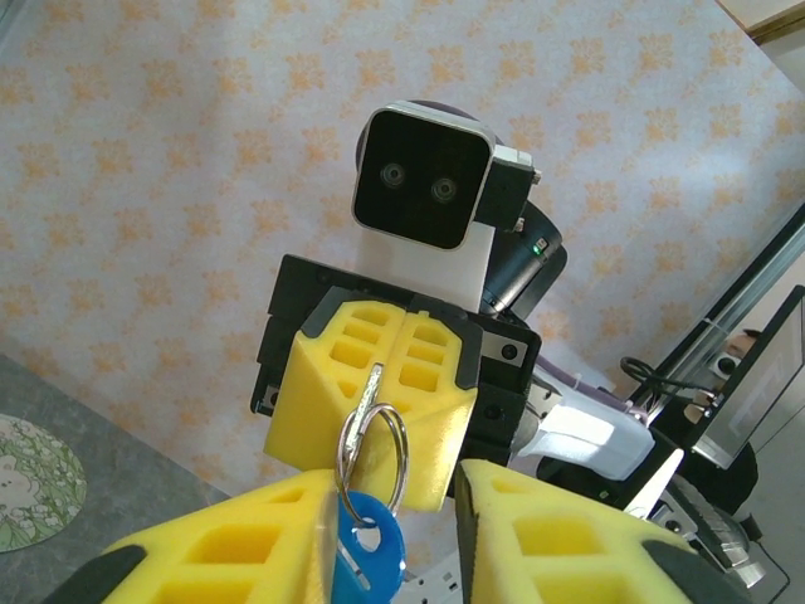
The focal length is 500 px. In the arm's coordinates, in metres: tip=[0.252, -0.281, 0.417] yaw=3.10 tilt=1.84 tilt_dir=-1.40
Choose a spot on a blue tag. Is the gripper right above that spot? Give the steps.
Blue tag: at (381, 565)
Spot straight below the gripper: (388, 504)
Offset right in the image ≈ 0.003 m
Offset up in the image ≈ -0.009 m
Image right, in the arm's axes = (cos(yaw), sin(yaw)) = (cos(3.10), sin(3.10)) = (-0.999, 0.042)
Image up, in the arm's axes = (-sin(yaw), cos(yaw)) = (-0.042, -0.999)
Move = offset right · image right + offset up · image up = 0.003 · (-0.999, 0.042) + (-0.009) · (-0.042, -0.999) = (-0.003, 0.009) m
New position = tip + move = (0.252, -0.281) + (-0.003, 0.009) = (0.249, -0.272) m
Distance to move = √((-0.003)² + 0.009²) = 0.009 m
Lined up (within 0.02 m)? 0.009 < 0.02, so yes
